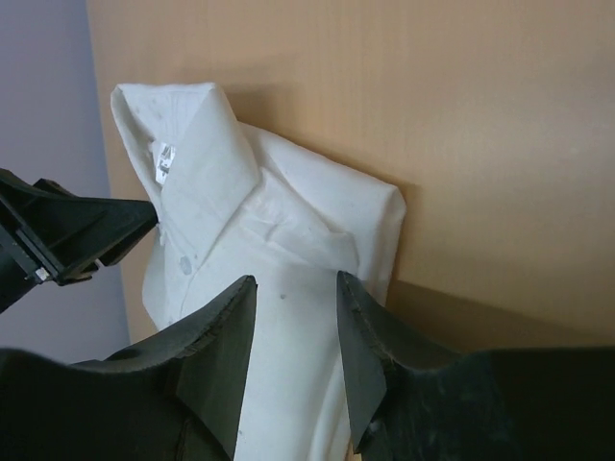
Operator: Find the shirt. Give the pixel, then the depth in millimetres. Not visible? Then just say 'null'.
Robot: (269, 222), 173 mm
